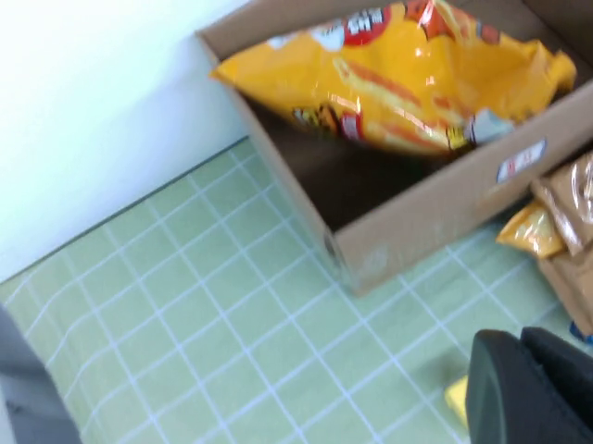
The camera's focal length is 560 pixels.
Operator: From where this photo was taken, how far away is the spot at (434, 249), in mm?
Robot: About 480 mm
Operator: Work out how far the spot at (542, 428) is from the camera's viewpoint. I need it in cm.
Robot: About 7.6 cm
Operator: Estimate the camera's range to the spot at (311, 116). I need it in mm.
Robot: About 417 mm
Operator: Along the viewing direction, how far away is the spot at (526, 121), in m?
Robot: About 0.375 m
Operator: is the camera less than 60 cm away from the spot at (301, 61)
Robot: Yes
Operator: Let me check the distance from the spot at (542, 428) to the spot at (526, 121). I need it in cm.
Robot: About 33.8 cm
